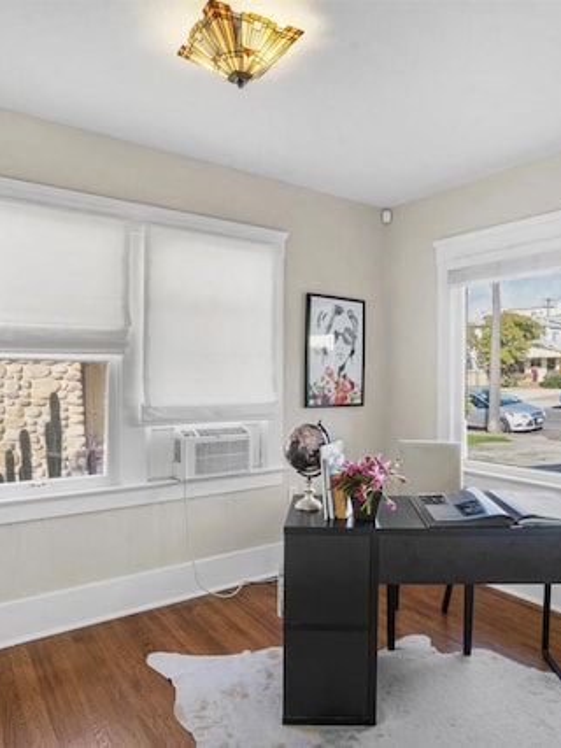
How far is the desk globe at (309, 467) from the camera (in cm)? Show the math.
Endpoints: (311, 422), (300, 511)
True size ≈ 38.0 cm
Size in the image = sqrt((311 - 300)^2 + (511 - 422)^2) = 90 px
Focal length ≈ 550 px
Distance = focal length * true size / size in the image = 550 * 38.0 / 90 = 232.2 cm
